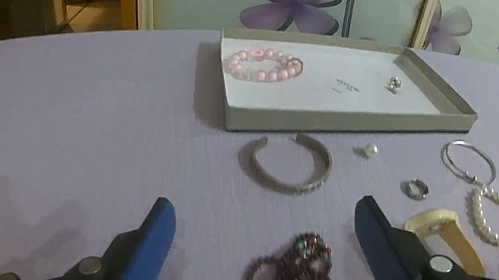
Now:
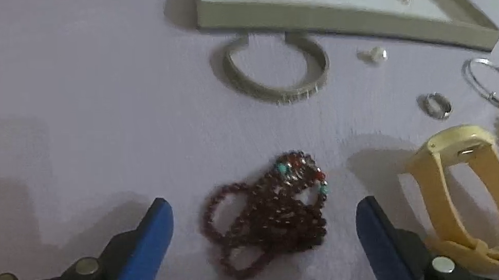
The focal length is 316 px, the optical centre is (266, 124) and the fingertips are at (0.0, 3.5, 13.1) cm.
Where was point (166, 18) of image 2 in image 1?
[195, 114]
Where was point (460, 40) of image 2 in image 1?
[440, 127]
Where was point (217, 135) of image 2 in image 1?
[250, 221]
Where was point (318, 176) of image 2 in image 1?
[326, 250]
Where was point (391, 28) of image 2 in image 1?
[382, 125]
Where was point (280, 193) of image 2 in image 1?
[299, 263]
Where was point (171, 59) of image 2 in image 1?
[206, 156]
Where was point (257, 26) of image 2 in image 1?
[274, 129]
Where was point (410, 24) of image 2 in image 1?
[397, 120]
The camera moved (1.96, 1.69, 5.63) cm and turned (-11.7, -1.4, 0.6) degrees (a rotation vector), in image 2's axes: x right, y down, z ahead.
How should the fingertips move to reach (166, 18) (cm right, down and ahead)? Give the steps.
Match in image 1: (195, 114)
Lens distortion: too large to triangulate
Depth ≈ 22.8 cm
Right of the camera ≈ -7.8 cm
Down from the camera ≈ -8.3 cm
Offset = (right, down, depth) − fingertips = (-7.8, -8.3, 22.8) − (0.0, 3.5, 13.1) = (-7.8, -11.8, 9.7) cm
Between the fingers? no
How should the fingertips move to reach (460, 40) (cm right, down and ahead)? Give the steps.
Match in image 1: (440, 127)
Lens distortion: too large to triangulate
Depth ≈ 25.0 cm
Right of the camera ≈ 18.3 cm
Down from the camera ≈ -7.9 cm
Offset = (right, down, depth) − fingertips = (18.3, -7.9, 25.0) − (0.0, 3.5, 13.1) = (18.3, -11.4, 11.9) cm
Between the fingers? no
